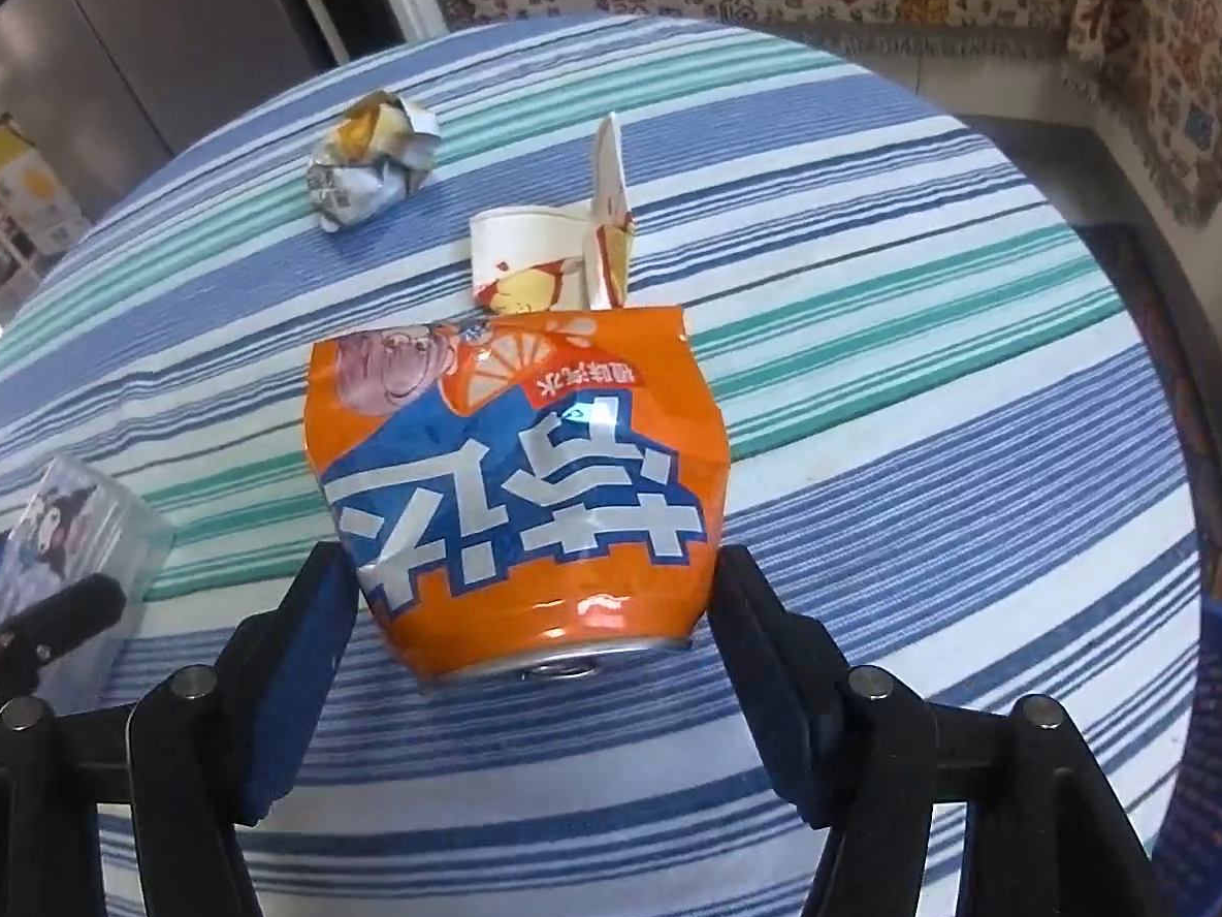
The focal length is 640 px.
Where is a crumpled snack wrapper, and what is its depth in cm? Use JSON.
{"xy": [373, 171], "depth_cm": 26.2}
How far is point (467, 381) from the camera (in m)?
0.119
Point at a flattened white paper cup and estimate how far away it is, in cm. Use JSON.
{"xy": [553, 254], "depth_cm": 22.9}
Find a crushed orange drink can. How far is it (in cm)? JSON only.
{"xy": [522, 492], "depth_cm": 10.2}
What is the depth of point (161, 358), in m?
0.273
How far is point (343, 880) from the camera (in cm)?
12.2
